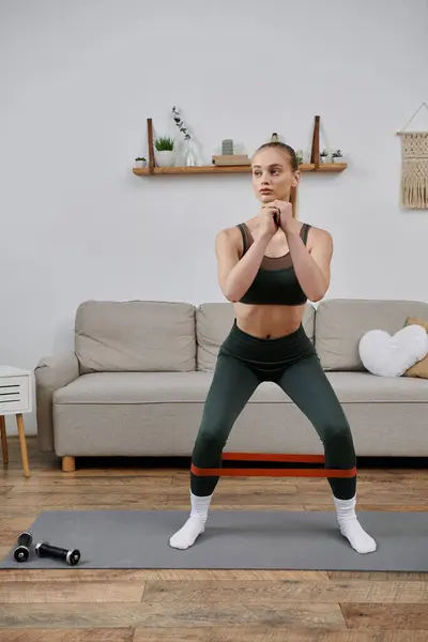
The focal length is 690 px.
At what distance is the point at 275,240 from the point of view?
2.47m

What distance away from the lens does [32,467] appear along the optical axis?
3.59m

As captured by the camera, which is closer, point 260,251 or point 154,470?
point 260,251

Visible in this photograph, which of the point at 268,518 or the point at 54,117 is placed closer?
the point at 268,518

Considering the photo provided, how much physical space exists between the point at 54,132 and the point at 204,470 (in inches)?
105

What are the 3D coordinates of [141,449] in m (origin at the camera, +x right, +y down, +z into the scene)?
(-0.36, 0.65, 3.46)

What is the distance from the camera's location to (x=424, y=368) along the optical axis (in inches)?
142

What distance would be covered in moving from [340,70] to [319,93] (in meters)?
0.19

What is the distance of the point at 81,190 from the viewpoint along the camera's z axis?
4266mm

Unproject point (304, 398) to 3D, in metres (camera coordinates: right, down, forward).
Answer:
(0.31, 0.27, 2.39)

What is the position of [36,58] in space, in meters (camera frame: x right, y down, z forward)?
(-1.09, -1.62, 4.23)

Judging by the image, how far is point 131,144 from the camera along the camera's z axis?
425 cm

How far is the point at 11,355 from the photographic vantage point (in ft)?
14.2

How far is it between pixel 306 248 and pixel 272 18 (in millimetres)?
2369

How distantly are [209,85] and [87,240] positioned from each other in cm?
121

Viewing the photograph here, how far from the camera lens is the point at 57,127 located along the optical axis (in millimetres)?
4242

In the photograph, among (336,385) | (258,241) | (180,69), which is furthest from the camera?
(180,69)

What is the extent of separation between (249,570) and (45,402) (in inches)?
65.3

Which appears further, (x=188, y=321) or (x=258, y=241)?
(x=188, y=321)

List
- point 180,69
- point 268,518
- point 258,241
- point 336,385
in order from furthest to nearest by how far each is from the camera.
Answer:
point 180,69 → point 336,385 → point 268,518 → point 258,241

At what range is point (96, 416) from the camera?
3.45m

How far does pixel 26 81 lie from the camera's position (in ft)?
13.9

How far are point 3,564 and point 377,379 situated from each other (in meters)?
2.09
